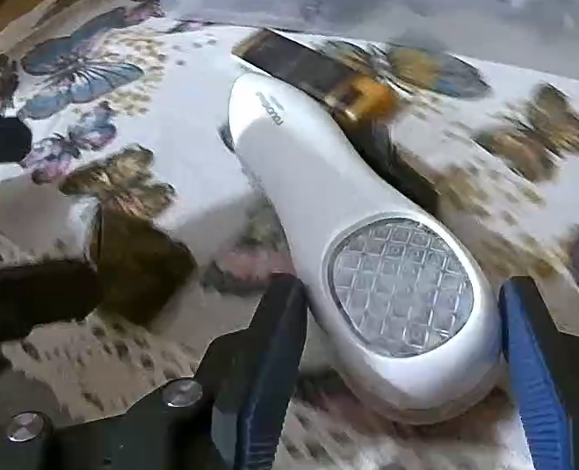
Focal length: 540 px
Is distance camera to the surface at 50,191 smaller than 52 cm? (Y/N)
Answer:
Y
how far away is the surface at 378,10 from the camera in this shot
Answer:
20.9 cm
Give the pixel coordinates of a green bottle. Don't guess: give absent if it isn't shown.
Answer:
absent
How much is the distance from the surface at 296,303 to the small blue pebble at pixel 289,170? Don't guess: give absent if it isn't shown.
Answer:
absent
